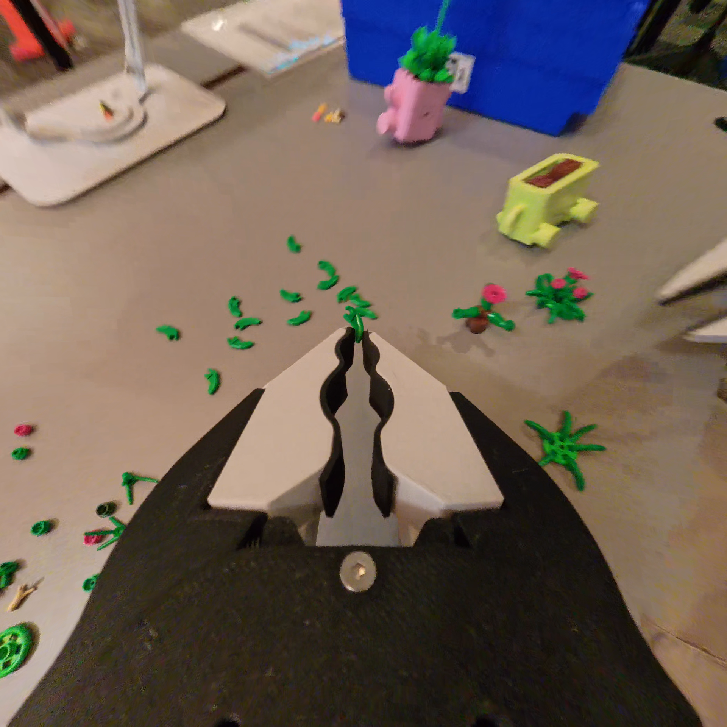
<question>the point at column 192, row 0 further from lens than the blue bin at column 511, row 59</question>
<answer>Yes.</answer>
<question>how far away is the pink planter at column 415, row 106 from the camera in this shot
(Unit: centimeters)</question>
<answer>28.5</answer>
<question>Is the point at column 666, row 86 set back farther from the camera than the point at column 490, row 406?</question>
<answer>Yes.</answer>
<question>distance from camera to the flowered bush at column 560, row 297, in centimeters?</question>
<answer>22.7</answer>
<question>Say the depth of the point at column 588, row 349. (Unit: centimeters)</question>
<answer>21.7</answer>
